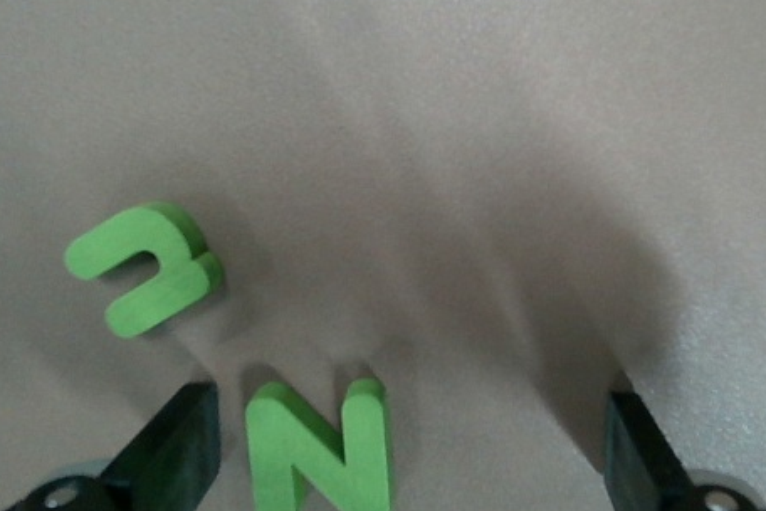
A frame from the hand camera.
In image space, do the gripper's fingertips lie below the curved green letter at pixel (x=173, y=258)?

Yes

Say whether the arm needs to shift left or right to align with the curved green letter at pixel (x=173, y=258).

Left

